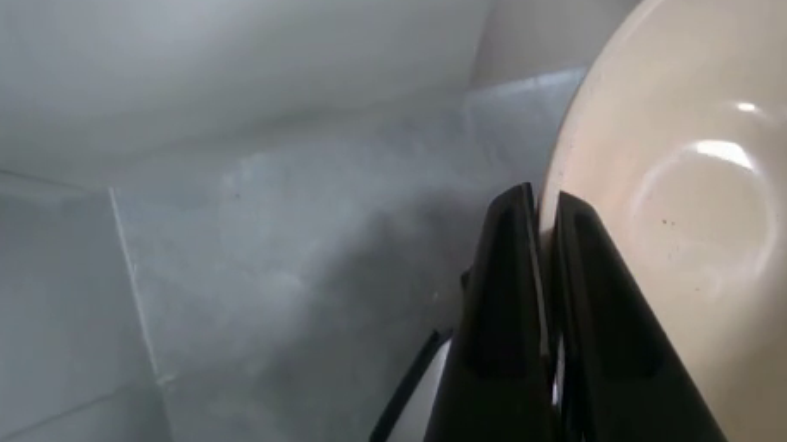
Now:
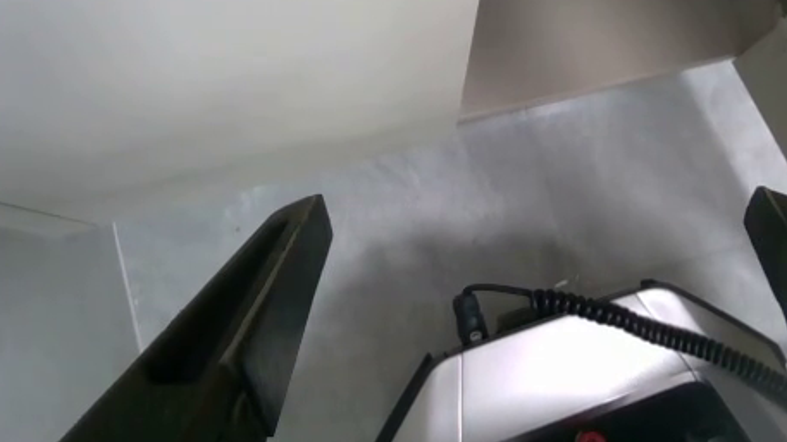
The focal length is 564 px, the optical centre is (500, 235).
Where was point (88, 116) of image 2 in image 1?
[82, 80]
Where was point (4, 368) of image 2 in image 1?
[3, 339]
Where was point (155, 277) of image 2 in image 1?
[155, 245]
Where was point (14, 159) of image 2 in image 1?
[5, 124]
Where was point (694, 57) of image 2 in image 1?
hidden
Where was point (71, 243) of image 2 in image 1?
[68, 209]
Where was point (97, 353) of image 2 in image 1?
[97, 322]
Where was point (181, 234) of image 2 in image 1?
[181, 201]
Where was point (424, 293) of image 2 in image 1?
[429, 264]
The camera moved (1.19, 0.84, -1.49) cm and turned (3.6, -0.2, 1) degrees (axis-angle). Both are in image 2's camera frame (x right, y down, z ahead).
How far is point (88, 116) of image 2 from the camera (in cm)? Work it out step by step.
Same point in image 1: (82, 80)
Lens distortion: small
With the camera's turn undone = (82, 80) rotated by (-3.6, 0.2, -1) degrees = (89, 125)
Parallax in y = 125 − 116 = 9 px, too small to triangulate
Depth by eye ≈ 36.2 cm
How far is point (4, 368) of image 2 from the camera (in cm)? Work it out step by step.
Same point in image 1: (3, 339)
Lens distortion: too large to triangulate
Depth by eye ≈ 45.8 cm
